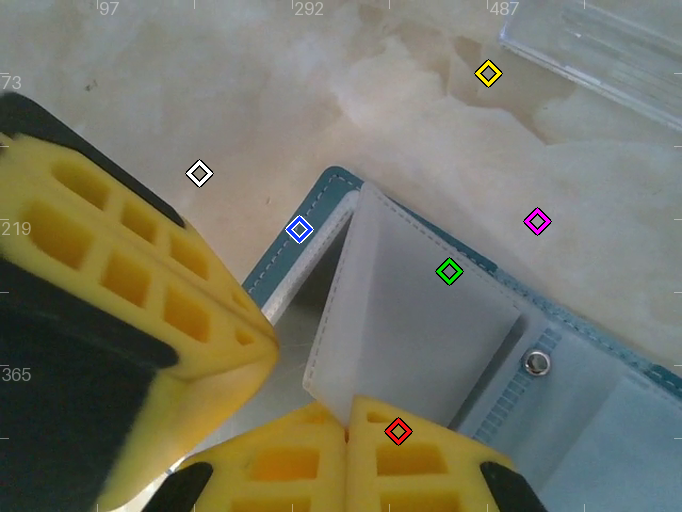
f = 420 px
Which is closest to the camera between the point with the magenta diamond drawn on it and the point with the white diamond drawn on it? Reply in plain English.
Between the point with the white diamond drawn on it and the point with the magenta diamond drawn on it, the nearer to the camera turns out to be the point with the magenta diamond drawn on it.
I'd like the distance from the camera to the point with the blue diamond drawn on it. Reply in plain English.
The scene depth at the point with the blue diamond drawn on it is 131 millimeters.
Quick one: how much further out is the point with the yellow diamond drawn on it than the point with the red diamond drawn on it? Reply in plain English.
The range offset of the point with the yellow diamond drawn on it beyond the point with the red diamond drawn on it is 56 millimeters.
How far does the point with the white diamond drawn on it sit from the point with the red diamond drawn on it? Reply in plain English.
The estimated distance from the point with the white diamond drawn on it to the point with the red diamond drawn on it is 111 millimeters.
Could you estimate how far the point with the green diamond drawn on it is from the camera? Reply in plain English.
The scene depth at the point with the green diamond drawn on it is 109 millimeters.
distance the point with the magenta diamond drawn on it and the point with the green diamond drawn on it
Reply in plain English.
The distance separating the point with the magenta diamond drawn on it and the point with the green diamond drawn on it is roughly 33 millimeters.
